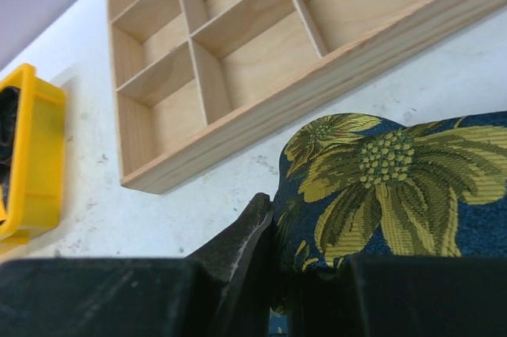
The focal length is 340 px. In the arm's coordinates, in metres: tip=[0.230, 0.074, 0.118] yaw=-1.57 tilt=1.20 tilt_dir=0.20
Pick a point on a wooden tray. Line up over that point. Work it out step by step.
Wooden tray: pixel (243, 46)
Going straight down, the gripper lands at: (356, 224)
Error right in the picture ≈ -0.110 m
Error up in the picture ≈ 0.190 m
Picture right, in the arm's axes = (cos(yaw), sin(yaw)) = (cos(-1.57), sin(-1.57)) = (0.001, -1.000)
Picture up, in the arm's axes = (-sin(yaw), cos(yaw)) = (1.000, 0.001)
Move = error right × picture right + error up × picture up = -0.110 × (0.001, -1.000) + 0.190 × (1.000, 0.001) = (0.190, 0.110) m
New position = tip + move = (0.230, 0.074) + (0.190, 0.110) = (0.420, 0.184) m
Length of the move = √(0.190² + 0.110²) = 0.220 m
Already lined up (within 0.02 m)? 0.220 ≥ 0.02, so no
